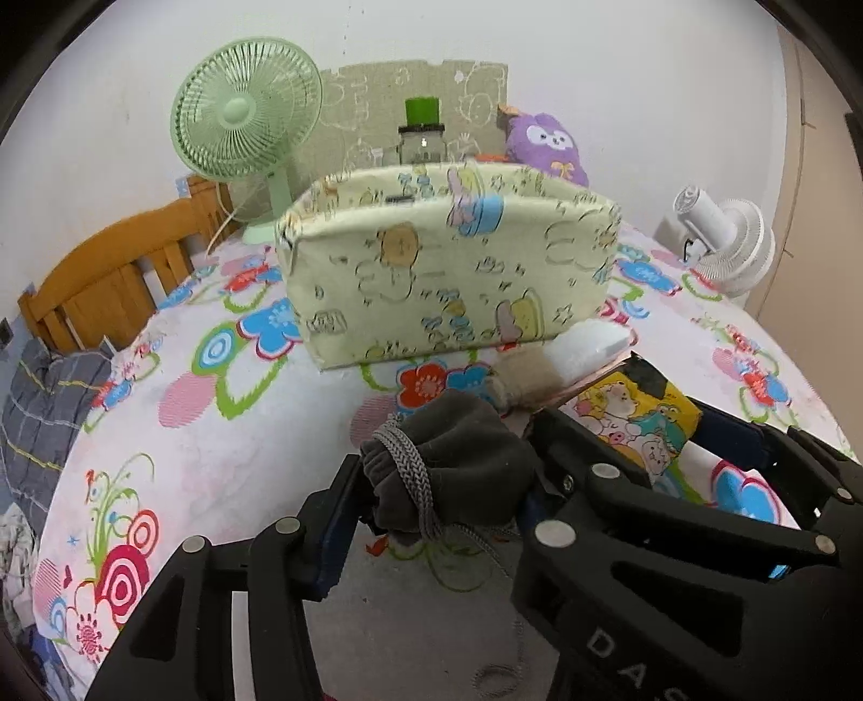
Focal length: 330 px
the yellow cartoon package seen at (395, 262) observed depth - 15.7 cm
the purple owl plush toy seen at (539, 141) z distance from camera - 44.2 cm
